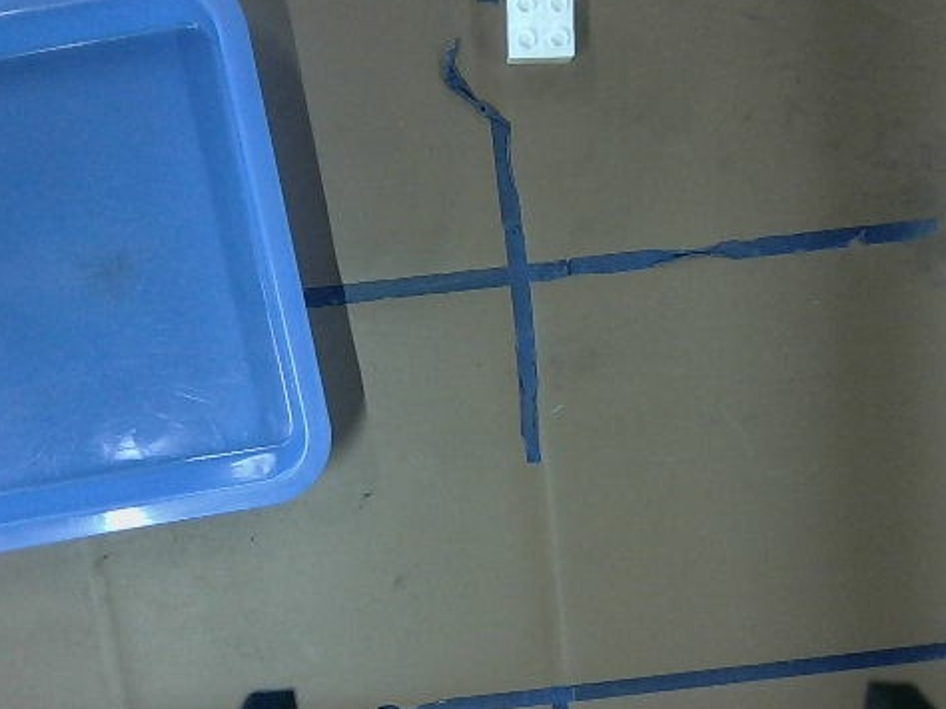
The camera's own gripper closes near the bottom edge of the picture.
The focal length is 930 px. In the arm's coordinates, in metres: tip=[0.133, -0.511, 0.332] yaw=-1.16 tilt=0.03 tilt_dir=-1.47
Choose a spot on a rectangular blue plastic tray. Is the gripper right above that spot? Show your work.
Rectangular blue plastic tray: pixel (92, 362)
Where the gripper would land: (515, 405)
Error right in the picture ≈ -0.220 m
Error up in the picture ≈ 0.029 m
Picture right, in the arm's axes = (cos(yaw), sin(yaw)) = (cos(-1.16), sin(-1.16)) = (0.399, -0.917)
Picture up, in the arm's axes = (-sin(yaw), cos(yaw)) = (0.917, 0.399)
Move = error right * picture right + error up * picture up = -0.220 * (0.399, -0.917) + 0.029 * (0.917, 0.399) = (-0.061, 0.213) m
New position = tip + move = (0.133, -0.511) + (-0.061, 0.213) = (0.072, -0.298) m
Distance to move = sqrt((-0.061)^2 + 0.213^2) = 0.222 m
Lined up (within 0.02 m)? 0.222 >= 0.02, so no
